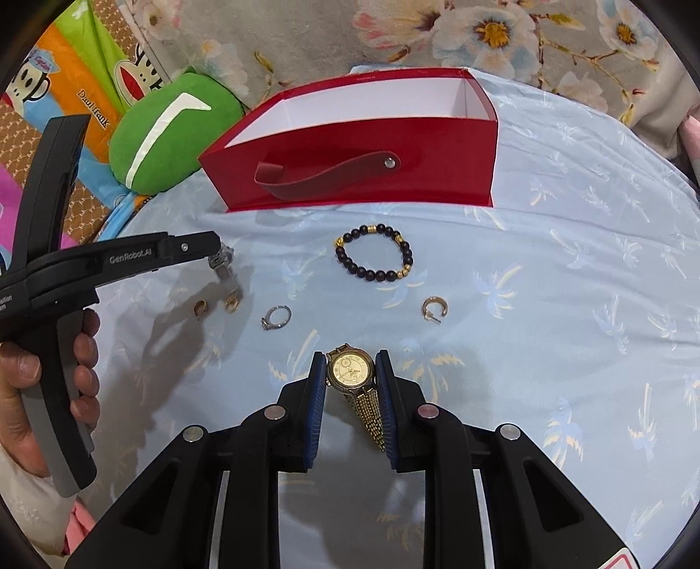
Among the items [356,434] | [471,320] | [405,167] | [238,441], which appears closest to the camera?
[238,441]

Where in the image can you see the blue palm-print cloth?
[569, 285]

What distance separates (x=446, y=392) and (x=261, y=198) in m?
0.28

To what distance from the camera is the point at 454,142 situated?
0.19m

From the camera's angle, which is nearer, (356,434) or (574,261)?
(356,434)

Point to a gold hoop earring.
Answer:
(434, 309)

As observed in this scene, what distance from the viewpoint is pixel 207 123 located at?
1.538 feet

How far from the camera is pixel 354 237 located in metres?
0.24

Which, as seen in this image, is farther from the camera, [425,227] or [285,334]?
[425,227]

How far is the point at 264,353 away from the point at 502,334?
16.9 cm

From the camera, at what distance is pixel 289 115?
41.8 cm

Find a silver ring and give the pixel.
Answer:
(277, 316)

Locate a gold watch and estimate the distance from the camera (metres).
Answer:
[352,372], 0.116 metres

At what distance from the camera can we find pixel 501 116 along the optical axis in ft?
1.06

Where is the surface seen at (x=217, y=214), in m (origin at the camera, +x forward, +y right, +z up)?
(0.337, -0.189, 0.112)

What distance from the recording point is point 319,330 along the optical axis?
193 millimetres

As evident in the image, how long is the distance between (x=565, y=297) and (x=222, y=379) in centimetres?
27.1

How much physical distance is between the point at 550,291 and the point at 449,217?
11.2 cm

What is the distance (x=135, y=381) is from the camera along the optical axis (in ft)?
0.66

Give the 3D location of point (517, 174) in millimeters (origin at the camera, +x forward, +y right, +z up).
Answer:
(255, 197, 141)

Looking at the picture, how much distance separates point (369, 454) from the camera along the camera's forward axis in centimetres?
13.6
